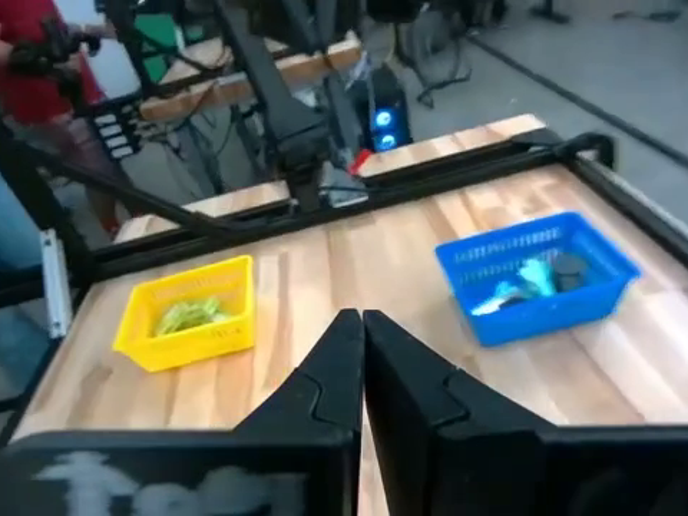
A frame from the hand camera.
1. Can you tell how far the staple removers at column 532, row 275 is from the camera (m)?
0.46 m.
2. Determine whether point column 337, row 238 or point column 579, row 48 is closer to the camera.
Point column 337, row 238.
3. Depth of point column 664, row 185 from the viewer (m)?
2.11 m.
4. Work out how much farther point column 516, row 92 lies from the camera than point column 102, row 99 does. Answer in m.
1.58 m.
